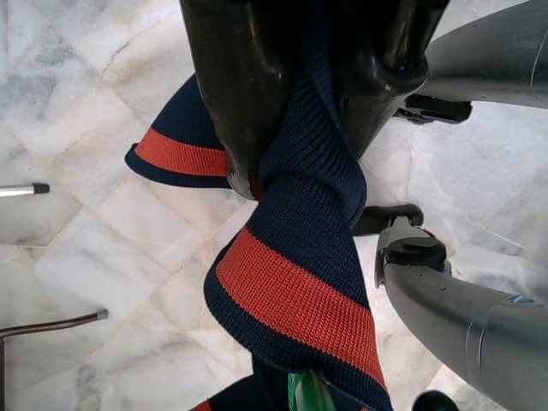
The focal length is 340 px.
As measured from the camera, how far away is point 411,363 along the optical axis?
88.7cm

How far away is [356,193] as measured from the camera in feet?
0.218

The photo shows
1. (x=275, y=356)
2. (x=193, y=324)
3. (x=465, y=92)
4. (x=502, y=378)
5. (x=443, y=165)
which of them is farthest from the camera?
(x=193, y=324)

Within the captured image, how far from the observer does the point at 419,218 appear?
2.498 ft

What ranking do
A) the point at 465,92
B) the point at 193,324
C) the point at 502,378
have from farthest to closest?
the point at 193,324 → the point at 465,92 → the point at 502,378

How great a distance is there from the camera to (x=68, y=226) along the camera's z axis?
87.1cm

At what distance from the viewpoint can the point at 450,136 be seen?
738mm

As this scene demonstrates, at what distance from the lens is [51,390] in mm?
1005

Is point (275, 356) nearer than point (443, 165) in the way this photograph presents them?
Yes

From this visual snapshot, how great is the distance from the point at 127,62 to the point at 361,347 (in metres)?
0.866

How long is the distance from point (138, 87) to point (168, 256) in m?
0.413

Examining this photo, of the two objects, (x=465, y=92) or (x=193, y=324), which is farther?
(x=193, y=324)

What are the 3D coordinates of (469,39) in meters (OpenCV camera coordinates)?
(0.179, -0.158, 0.305)

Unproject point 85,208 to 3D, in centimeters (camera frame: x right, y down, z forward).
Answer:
(-47.6, -1.2, 85.7)

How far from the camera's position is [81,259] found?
0.891m

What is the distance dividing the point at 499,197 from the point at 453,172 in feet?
0.387

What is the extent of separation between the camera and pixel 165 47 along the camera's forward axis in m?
0.752

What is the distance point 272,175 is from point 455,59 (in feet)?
1.126

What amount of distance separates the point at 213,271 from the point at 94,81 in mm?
877

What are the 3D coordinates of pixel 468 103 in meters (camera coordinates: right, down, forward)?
(0.233, -0.131, 0.398)

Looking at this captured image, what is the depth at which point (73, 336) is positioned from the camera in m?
0.953

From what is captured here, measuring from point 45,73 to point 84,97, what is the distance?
102 mm
